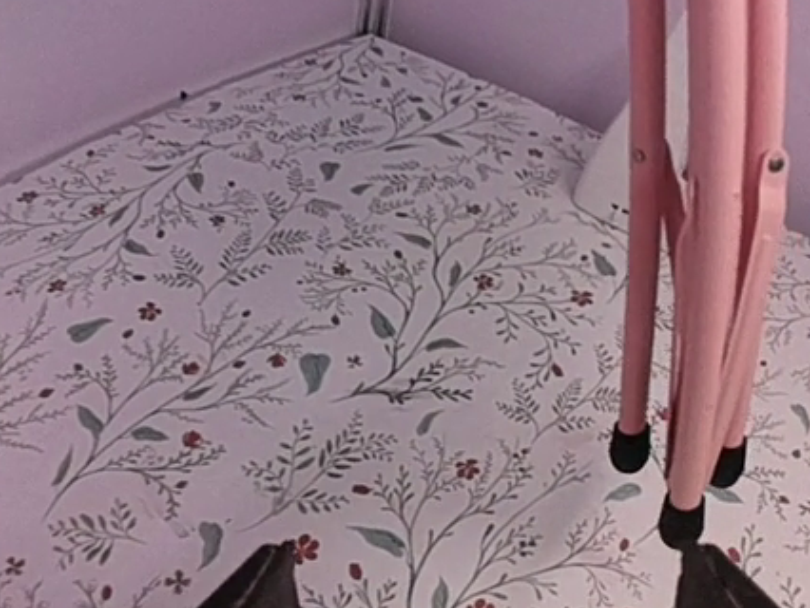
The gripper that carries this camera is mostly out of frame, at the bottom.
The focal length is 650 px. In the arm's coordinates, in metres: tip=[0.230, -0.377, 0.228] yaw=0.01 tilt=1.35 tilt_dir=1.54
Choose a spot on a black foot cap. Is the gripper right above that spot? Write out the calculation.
Black foot cap: at (630, 449)
Going straight down, the gripper lands: below the picture
Error right in the picture ≈ 0.087 m
Error up in the picture ≈ 0.117 m
Picture right, in the arm's axes = (cos(yaw), sin(yaw)) = (cos(0.01), sin(0.01)) = (1.000, 0.010)
Picture up, in the arm's axes = (-sin(yaw), cos(yaw)) = (-0.010, 1.000)
Move = error right × picture right + error up × picture up = 0.087 × (1.000, 0.010) + 0.117 × (-0.010, 1.000) = (0.086, 0.118) m
Goal = tip + move = (0.230, -0.377) + (0.086, 0.118) = (0.316, -0.259) m
Distance to move = √(0.086² + 0.118²) = 0.146 m
Lined up (within 0.02 m)? 0.146 ≥ 0.02, so no
